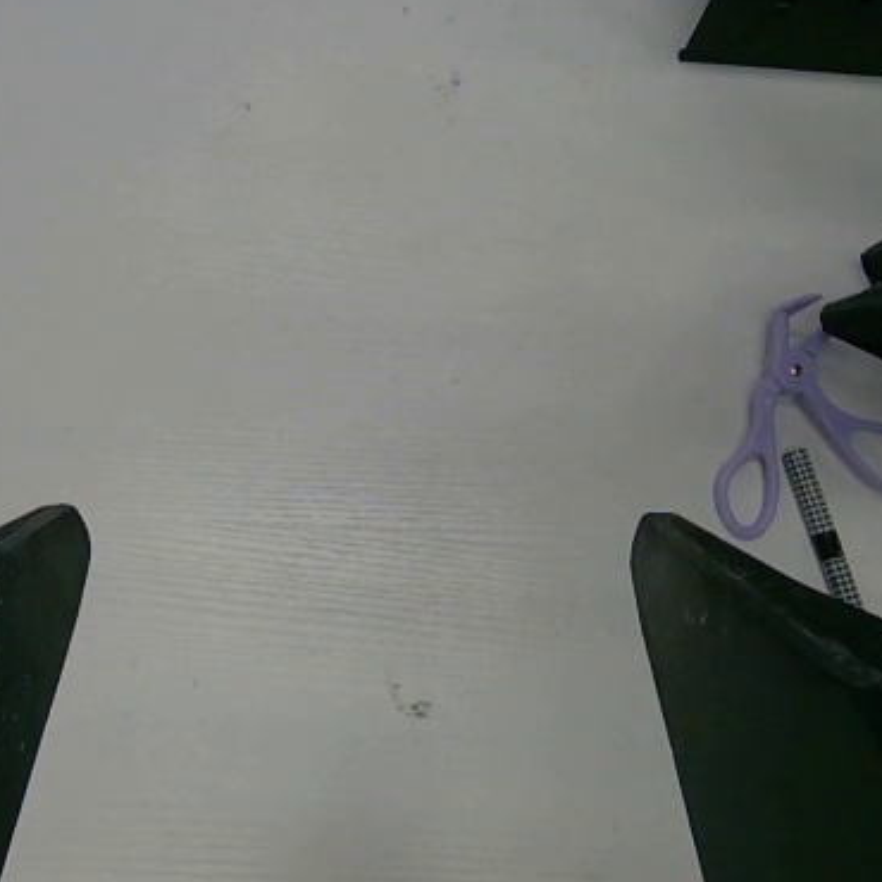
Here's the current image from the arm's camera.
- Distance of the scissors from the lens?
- 392 millimetres.
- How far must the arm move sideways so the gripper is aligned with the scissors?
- 173 millimetres to the right, roughly.
